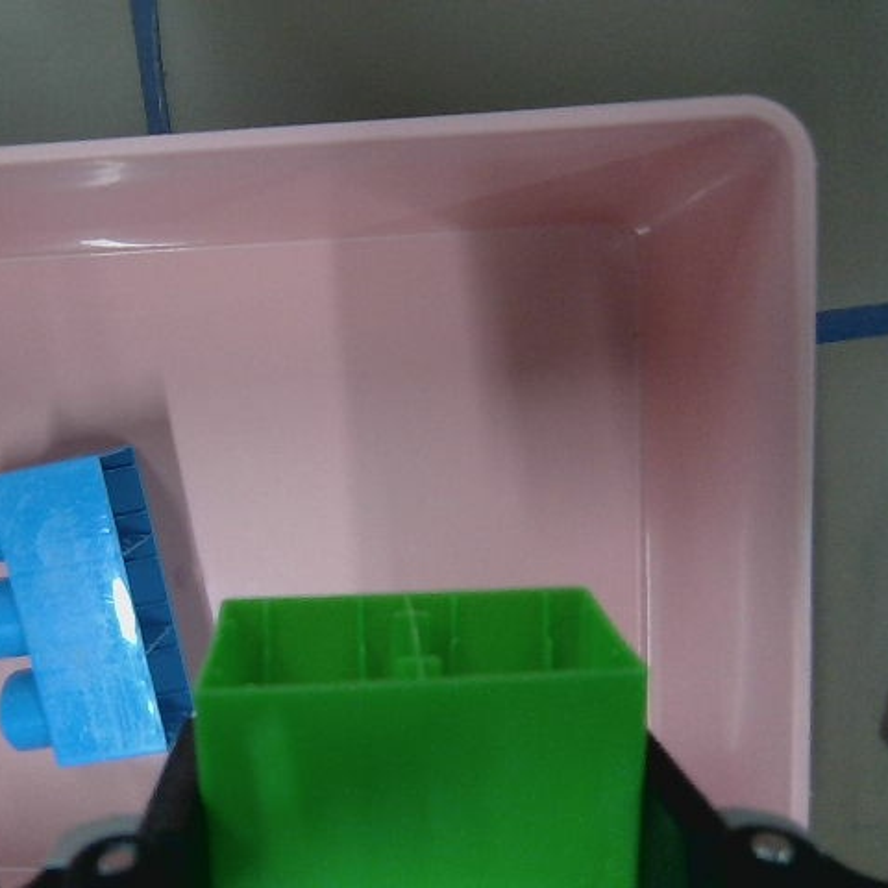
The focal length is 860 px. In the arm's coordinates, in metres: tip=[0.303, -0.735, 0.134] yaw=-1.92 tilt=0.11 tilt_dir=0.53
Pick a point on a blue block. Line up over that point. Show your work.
Blue block: pixel (80, 605)
Where the gripper would land: (409, 753)
Gap right in the picture: about -0.099 m
Gap up in the picture: about 0.006 m
Picture right, in the arm's axes = (cos(yaw), sin(yaw)) = (cos(-1.92), sin(-1.92)) = (-0.342, -0.940)
Picture up, in the arm's axes = (-sin(yaw), cos(yaw)) = (0.940, -0.342)
Move = gap right * picture right + gap up * picture up = -0.099 * (-0.342, -0.940) + 0.006 * (0.940, -0.342) = (0.039, 0.091) m
Target = tip + move = (0.303, -0.735) + (0.039, 0.091) = (0.342, -0.644) m
Distance to move = sqrt(0.039^2 + 0.091^2) = 0.099 m
Lined up already (within 0.02 m)? 0.099 >= 0.02, so no
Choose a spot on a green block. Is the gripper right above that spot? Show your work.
Green block: pixel (435, 739)
Where the gripper would land: (409, 753)
Gap right in the picture: about 0.005 m
Gap up in the picture: about 0.020 m
Picture right, in the arm's axes = (cos(yaw), sin(yaw)) = (cos(-1.92), sin(-1.92)) = (-0.342, -0.940)
Picture up, in the arm's axes = (-sin(yaw), cos(yaw)) = (0.940, -0.342)
Move = gap right * picture right + gap up * picture up = 0.005 * (-0.342, -0.940) + 0.020 * (0.940, -0.342) = (0.017, -0.012) m
Target = tip + move = (0.303, -0.735) + (0.017, -0.012) = (0.320, -0.747) m
Distance to move = sqrt(0.017^2 + (-0.012)^2) = 0.021 m
Lined up (within 0.02 m)? 0.021 >= 0.02, so no
